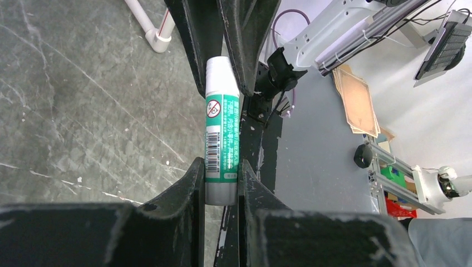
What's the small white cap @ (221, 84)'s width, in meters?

0.016 m

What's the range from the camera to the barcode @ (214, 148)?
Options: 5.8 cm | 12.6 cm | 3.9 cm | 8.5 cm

12.6 cm

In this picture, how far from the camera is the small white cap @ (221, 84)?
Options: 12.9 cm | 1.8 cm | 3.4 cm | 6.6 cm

12.9 cm

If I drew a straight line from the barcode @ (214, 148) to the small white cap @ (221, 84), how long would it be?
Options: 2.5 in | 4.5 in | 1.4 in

1.4 in

